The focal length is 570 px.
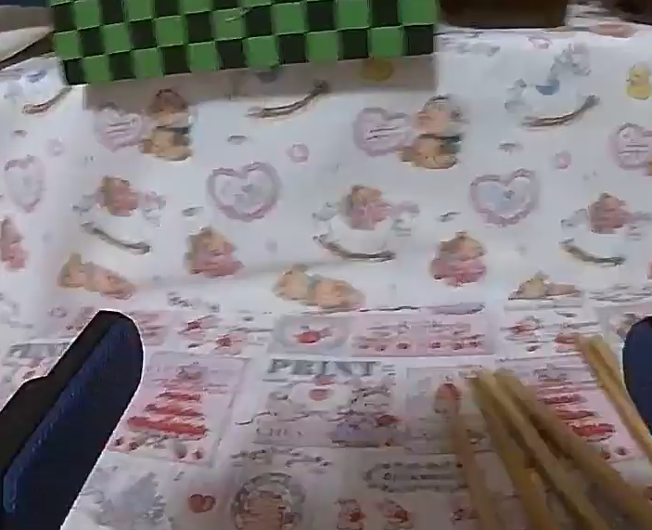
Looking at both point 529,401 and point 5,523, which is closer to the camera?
point 5,523

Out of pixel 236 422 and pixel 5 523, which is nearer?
pixel 5 523

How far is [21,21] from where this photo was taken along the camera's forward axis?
30.2cm

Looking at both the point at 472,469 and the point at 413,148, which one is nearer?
the point at 472,469

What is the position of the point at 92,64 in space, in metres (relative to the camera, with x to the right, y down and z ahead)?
(-0.109, -0.086, 0.233)

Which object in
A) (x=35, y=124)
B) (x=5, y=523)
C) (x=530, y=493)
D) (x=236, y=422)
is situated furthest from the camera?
(x=35, y=124)

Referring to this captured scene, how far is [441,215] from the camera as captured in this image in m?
0.29

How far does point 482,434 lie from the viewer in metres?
0.23

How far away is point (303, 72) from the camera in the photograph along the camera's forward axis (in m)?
0.25

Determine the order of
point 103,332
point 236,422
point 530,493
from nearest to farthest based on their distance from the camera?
point 103,332
point 530,493
point 236,422

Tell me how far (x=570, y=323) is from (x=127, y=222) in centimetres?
24.4

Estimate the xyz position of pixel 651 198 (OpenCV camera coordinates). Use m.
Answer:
(0.177, -0.030, 0.274)

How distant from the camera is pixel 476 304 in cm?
31.1

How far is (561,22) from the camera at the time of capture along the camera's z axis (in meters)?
0.26

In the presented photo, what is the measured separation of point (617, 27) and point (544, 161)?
0.08 m

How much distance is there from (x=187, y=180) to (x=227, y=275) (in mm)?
58

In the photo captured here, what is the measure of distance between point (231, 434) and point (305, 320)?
88mm

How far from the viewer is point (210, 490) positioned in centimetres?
21.7

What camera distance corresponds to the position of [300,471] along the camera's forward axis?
0.734 feet

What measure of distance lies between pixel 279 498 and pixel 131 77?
0.19 m

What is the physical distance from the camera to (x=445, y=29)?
10.09 inches

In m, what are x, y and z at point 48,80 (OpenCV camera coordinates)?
(-0.149, -0.090, 0.264)

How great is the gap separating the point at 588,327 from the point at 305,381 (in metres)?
0.15
